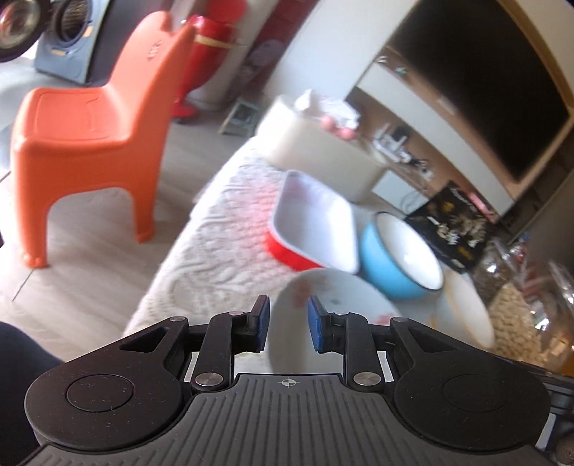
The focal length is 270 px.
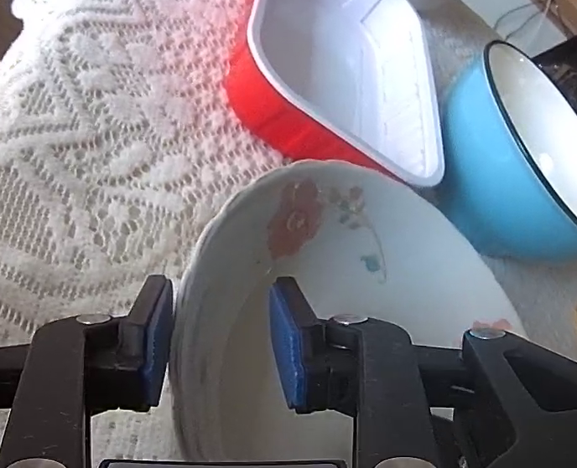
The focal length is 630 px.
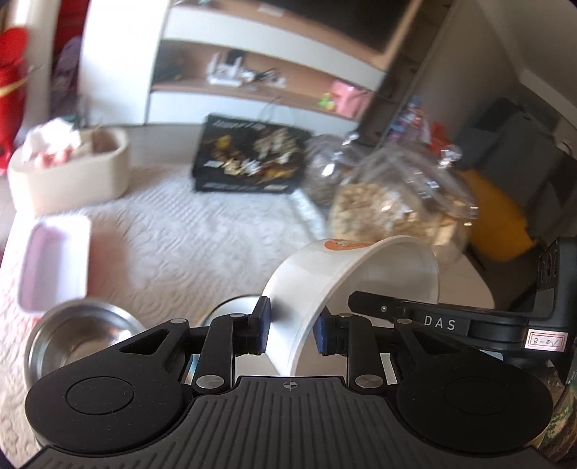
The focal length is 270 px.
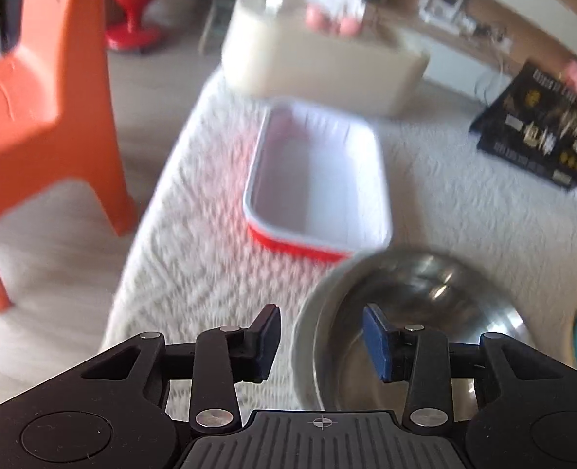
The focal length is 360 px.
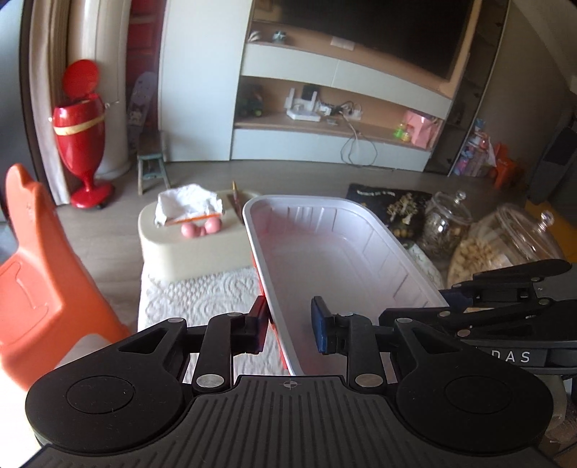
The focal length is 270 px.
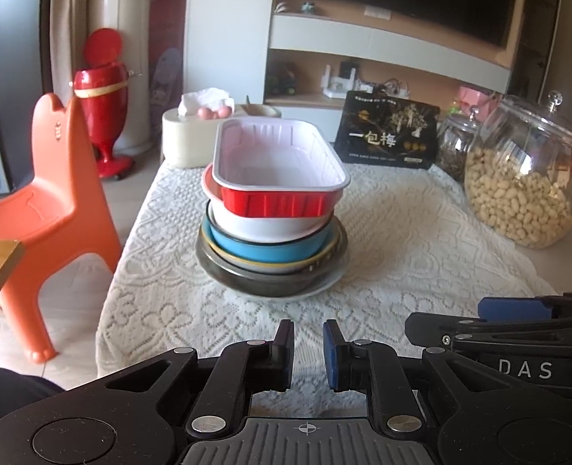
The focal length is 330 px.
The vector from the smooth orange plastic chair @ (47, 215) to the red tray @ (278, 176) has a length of 670 millimeters.
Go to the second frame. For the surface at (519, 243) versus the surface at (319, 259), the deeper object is the surface at (519, 243).
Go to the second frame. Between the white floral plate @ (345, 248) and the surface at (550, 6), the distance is 1939 millimeters.
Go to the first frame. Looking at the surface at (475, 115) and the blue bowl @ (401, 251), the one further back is the surface at (475, 115).
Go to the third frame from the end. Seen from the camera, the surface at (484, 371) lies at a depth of 78 millimeters.
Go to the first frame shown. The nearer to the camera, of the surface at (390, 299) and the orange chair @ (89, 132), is the surface at (390, 299).
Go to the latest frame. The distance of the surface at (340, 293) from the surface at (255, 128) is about 228 millimeters.
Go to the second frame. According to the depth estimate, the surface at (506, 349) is 95 millimeters from the camera.
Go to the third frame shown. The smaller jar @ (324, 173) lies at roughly 596 millimeters from the camera.
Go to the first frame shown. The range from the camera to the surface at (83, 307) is 467 millimeters.
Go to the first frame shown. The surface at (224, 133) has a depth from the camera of 1334 millimeters.
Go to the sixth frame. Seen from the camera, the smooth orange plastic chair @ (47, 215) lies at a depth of 677 millimeters.
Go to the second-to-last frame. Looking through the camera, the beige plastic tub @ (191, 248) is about 409 millimeters away.
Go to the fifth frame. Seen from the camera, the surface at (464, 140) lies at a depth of 2144 millimeters.
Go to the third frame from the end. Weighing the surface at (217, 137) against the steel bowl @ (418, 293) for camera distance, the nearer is the steel bowl @ (418, 293).
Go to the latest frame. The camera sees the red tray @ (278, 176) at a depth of 361 millimeters.
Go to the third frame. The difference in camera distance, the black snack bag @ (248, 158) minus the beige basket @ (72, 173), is 208 millimeters.
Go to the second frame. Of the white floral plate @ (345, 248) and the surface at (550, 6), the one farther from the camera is the surface at (550, 6).
